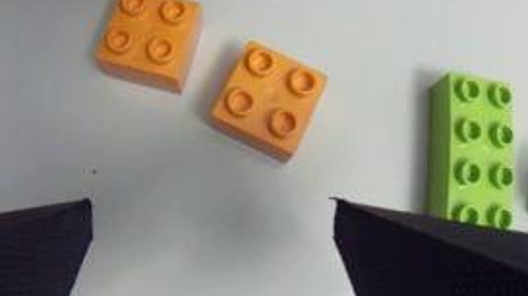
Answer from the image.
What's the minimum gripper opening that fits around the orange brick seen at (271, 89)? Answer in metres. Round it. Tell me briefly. Measured across, the orange brick seen at (271, 89) comes to 0.03 m.
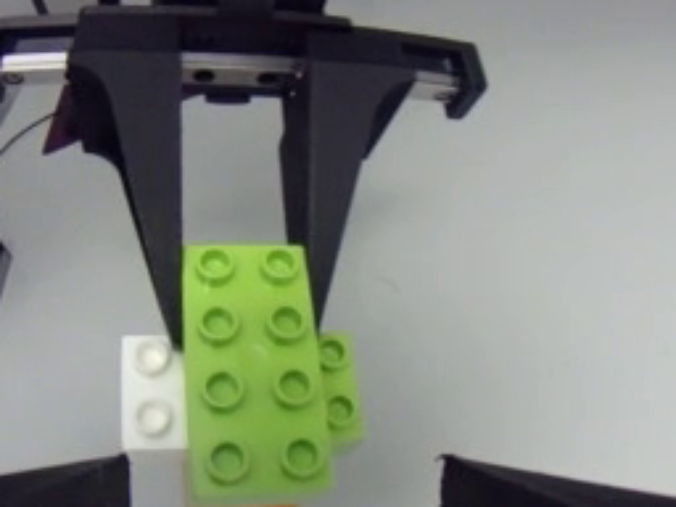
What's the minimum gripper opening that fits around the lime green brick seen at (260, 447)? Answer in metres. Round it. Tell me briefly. Measured across, the lime green brick seen at (260, 447) comes to 0.03 m.
